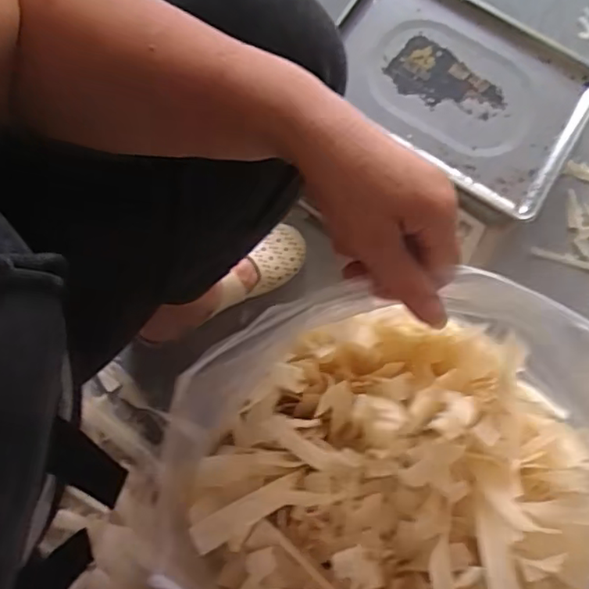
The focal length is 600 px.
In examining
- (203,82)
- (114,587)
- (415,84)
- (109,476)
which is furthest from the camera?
(415,84)

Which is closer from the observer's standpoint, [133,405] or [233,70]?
[233,70]

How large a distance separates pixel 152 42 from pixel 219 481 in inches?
11.14

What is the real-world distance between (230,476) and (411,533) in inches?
5.27

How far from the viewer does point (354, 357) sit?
0.49 m

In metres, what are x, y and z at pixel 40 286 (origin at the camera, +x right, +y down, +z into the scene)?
(-0.121, -0.004, 0.285)

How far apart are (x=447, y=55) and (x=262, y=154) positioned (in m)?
0.53

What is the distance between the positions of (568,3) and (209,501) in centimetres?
90.2

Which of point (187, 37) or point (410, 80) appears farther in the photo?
point (410, 80)

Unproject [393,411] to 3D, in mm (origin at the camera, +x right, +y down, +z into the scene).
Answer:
(72, 85, 437)

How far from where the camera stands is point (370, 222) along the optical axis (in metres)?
0.31

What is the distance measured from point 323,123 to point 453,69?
1.758ft

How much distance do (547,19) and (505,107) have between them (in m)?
0.26

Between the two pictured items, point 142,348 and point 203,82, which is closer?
point 203,82

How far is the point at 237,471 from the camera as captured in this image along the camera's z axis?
418 millimetres

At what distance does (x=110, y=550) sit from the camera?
0.69m

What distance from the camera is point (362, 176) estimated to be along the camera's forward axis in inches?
11.80

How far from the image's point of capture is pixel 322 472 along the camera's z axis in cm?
45.3

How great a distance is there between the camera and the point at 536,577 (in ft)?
1.34

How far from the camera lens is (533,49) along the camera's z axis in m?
0.77

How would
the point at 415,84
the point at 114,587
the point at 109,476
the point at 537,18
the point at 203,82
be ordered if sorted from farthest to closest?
1. the point at 537,18
2. the point at 415,84
3. the point at 114,587
4. the point at 109,476
5. the point at 203,82

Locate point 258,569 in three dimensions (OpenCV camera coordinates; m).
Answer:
(-0.024, 0.184, 0.407)

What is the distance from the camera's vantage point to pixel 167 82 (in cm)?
31.1
